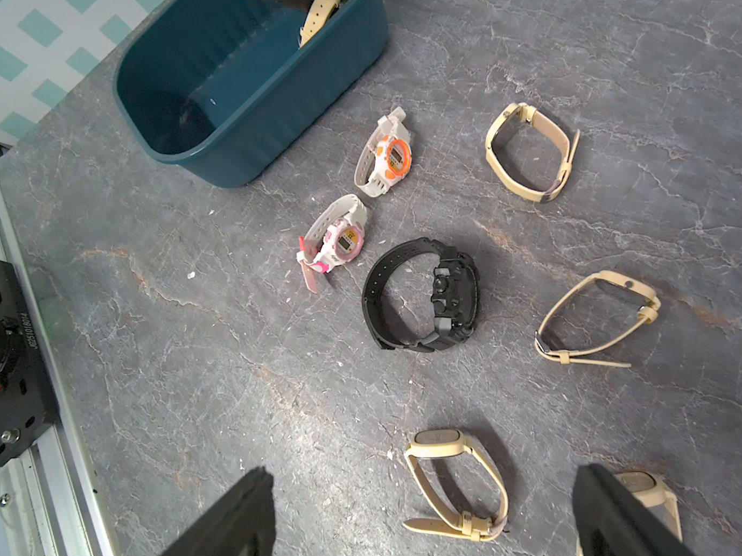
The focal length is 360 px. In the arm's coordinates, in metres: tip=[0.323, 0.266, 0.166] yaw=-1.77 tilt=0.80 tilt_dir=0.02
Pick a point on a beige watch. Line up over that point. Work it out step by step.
Beige watch: at (457, 492)
Spot straight below the gripper: (470, 451)
Gap right in the picture ≈ -0.012 m
Gap up in the picture ≈ -0.026 m
Picture right, in the arm's axes = (cos(yaw), sin(yaw)) = (cos(-1.77), sin(-1.77)) = (-0.198, -0.980)
Picture up, in the arm's axes = (-sin(yaw), cos(yaw)) = (0.980, -0.198)
Move = gap right · picture right + gap up · picture up = -0.012 · (-0.198, -0.980) + (-0.026) · (0.980, -0.198) = (-0.023, 0.017) m
Target = tip + move = (0.323, 0.266) + (-0.023, 0.017) = (0.300, 0.283) m
Distance to move = √((-0.023)² + 0.017²) = 0.029 m
Already lined up (within 0.02 m)? 0.029 ≥ 0.02, so no
